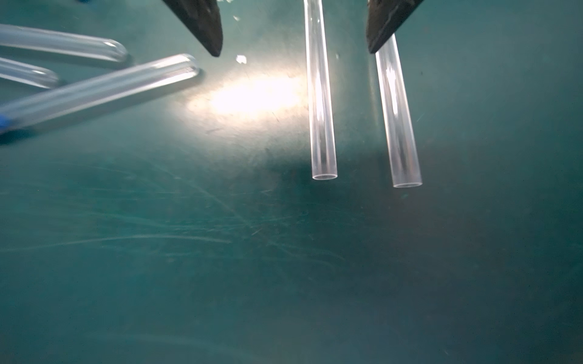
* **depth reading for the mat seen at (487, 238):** 12.1 centimeters
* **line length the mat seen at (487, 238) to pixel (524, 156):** 6.0 centimeters
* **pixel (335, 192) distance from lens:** 13.0 centimeters
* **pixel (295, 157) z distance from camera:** 13.6 centimeters
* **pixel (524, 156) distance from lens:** 13.3 centimeters
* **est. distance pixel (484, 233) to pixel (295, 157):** 12.2 centimeters
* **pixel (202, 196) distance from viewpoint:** 13.1 centimeters
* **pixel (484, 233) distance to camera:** 12.2 centimeters
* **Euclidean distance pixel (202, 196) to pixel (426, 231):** 14.0 centimeters
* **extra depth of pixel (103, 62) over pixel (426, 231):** 3.8 centimeters
